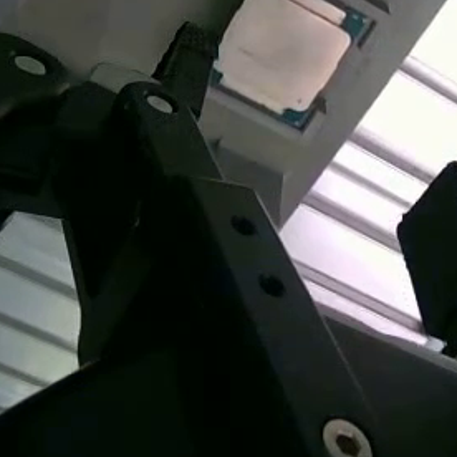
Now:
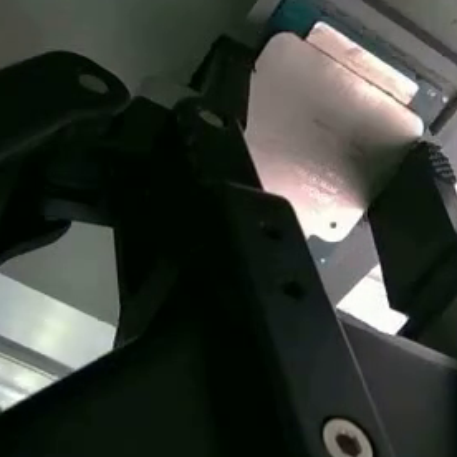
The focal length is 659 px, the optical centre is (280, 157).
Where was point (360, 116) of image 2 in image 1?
[310, 34]
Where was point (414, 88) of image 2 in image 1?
[343, 14]
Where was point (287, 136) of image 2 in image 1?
[261, 52]
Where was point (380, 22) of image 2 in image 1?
out of view
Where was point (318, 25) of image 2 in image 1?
out of view
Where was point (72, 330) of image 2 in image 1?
hidden
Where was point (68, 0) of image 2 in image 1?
out of view
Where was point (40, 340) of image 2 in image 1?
hidden
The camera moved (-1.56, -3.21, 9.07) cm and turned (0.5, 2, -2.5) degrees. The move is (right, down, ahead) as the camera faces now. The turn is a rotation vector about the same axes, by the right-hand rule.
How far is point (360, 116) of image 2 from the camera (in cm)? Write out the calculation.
Same point in image 1: (310, 34)
Lens distortion: small
Without the rotation = (310, 34) rotated by (-0.5, -2, 2.5) degrees = (292, 41)
Parallax in y = 41 − 116 = -75 px
Pixels from centre = 41 − 157 = -116 px
Depth = (focal length × move down − pixels from centre × move ahead) / parallax = (659 × (-3.21) − (-116) × 9.07) / (-75) = (-2115.39 − (-1052.12)) / (-75) = -1063.27 / (-75) = 14.2 cm
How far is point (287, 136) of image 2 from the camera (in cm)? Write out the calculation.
Same point in image 1: (261, 52)
Lens distortion: small
Without the rotation = (261, 52) rotated by (-0.5, -2, 2.5) degrees = (242, 57)
Parallax in y = 57 − 136 = -79 px
Pixels from centre = 57 − 157 = -100 px
Depth = (focal length × move down − pixels from centre × move ahead) / parallax = (659 × (-3.21) − (-100) × 9.07) / (-79) = (-2115.39 − (-907)) / (-79) = -1208.39 / (-79) = 15.3 cm
